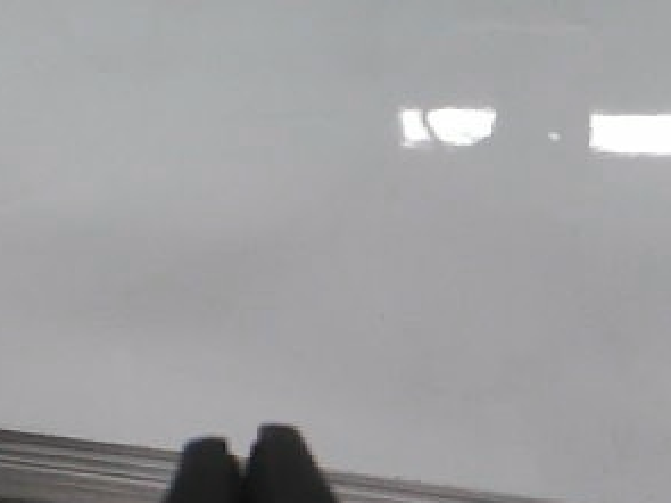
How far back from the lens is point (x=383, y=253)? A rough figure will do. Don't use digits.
Ten inches.
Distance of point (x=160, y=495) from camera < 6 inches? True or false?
False.
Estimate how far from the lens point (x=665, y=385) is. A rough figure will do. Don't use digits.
Ten inches.
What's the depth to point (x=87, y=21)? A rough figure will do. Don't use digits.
Ten inches.
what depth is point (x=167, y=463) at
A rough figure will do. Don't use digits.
Eleven inches.
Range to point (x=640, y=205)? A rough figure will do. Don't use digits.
Ten inches.
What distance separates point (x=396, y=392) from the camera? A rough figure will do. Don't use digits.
Eleven inches.
